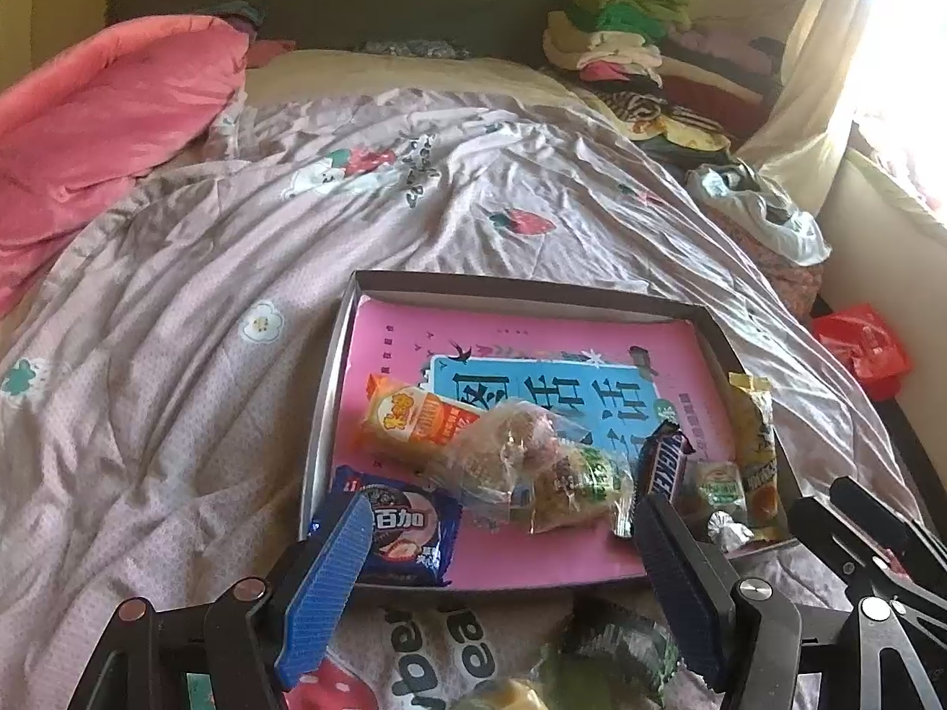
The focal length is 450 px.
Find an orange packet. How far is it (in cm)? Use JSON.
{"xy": [410, 421], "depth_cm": 24.0}
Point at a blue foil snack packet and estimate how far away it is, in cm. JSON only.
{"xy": [414, 521], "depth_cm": 20.2}
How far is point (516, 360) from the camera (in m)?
0.321
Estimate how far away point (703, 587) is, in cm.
7.6
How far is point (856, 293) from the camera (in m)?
1.275
